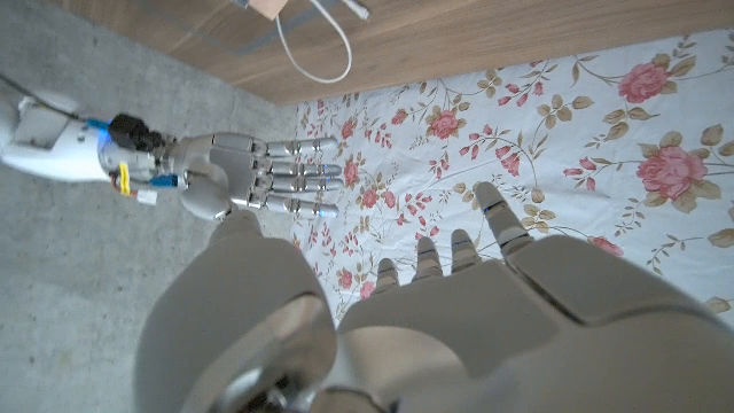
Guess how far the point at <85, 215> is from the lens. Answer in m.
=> The camera is 0.663 metres from the point at <85, 215>.
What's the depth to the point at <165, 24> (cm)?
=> About 54.0 centimetres from the camera.
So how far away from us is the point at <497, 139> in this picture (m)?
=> Its depth is about 0.474 metres.
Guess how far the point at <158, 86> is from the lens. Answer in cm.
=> About 69.5 centimetres from the camera.
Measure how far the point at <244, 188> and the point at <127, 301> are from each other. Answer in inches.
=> 29.0 inches or so.
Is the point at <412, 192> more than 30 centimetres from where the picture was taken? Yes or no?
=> Yes
